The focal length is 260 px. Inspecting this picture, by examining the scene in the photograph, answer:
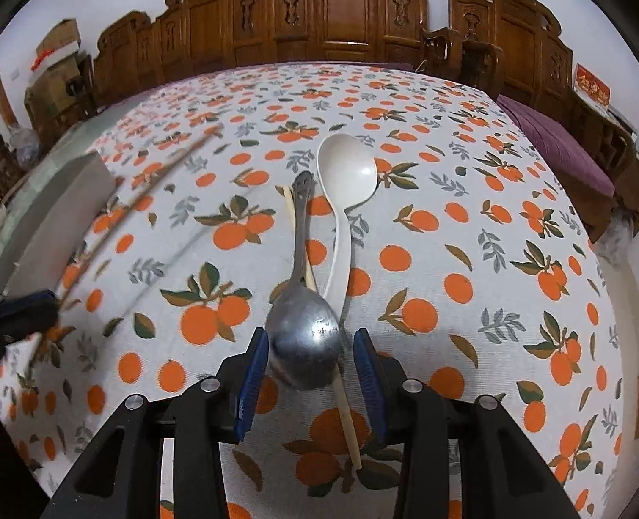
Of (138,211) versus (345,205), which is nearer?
(345,205)

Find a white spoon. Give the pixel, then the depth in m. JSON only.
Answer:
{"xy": [344, 173], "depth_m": 0.189}

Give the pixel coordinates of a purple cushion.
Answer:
(561, 151)

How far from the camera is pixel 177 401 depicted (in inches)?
2.63

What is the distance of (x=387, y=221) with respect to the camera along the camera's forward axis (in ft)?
0.588

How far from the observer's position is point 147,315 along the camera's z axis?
142 millimetres

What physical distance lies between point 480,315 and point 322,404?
10.7 cm

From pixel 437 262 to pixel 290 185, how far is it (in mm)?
127

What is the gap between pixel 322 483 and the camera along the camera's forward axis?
8.9 cm

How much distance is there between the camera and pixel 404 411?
6.7 centimetres

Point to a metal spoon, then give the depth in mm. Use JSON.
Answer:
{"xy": [301, 325], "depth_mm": 114}

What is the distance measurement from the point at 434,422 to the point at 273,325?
85 mm

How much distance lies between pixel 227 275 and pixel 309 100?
0.953 feet

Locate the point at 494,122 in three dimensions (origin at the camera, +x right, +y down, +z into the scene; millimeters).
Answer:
(287, -228, 310)

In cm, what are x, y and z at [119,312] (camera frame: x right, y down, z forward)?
(-14.3, 3.6, 14.3)

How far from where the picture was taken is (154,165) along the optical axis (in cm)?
25.1

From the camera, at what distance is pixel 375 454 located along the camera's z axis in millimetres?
96

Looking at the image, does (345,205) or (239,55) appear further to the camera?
(239,55)

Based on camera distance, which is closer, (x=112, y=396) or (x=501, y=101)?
(x=112, y=396)

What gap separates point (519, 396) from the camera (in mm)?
103

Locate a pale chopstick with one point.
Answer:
(312, 283)
